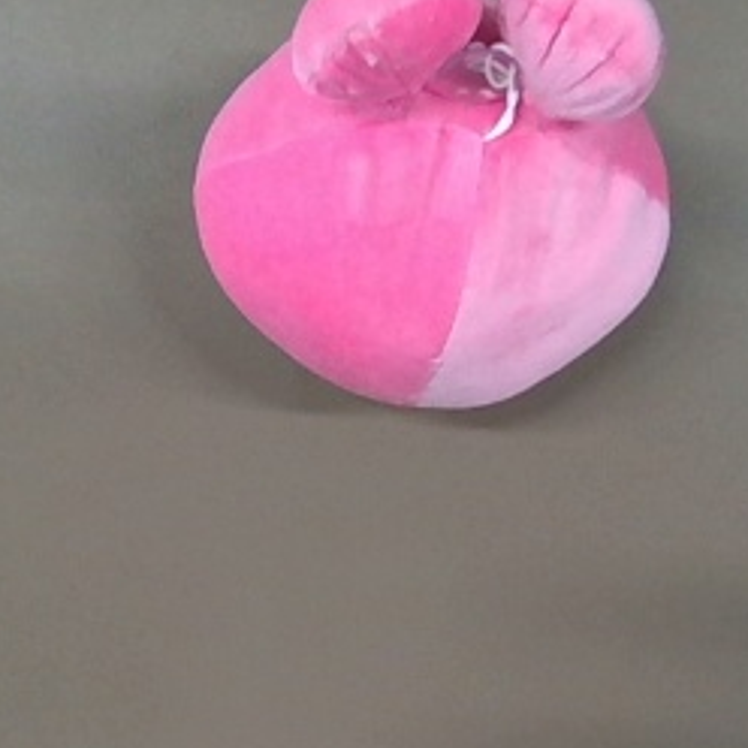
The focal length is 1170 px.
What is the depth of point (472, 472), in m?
0.556
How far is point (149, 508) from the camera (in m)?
0.568
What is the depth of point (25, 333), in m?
0.552
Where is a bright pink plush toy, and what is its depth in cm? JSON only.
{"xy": [432, 194], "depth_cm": 39.5}
